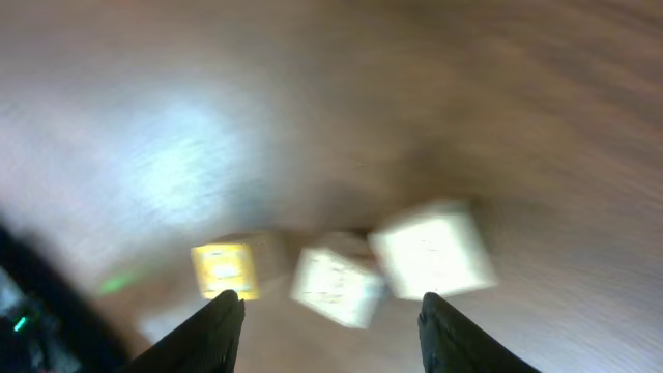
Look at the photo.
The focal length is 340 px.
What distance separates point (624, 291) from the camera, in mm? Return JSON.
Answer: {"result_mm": 127}
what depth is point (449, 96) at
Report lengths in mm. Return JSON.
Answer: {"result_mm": 144}
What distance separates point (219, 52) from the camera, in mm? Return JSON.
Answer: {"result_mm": 193}
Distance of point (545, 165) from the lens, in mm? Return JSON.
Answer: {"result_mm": 132}
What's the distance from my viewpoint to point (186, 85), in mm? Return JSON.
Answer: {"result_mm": 208}
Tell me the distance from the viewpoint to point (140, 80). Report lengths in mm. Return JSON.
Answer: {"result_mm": 225}
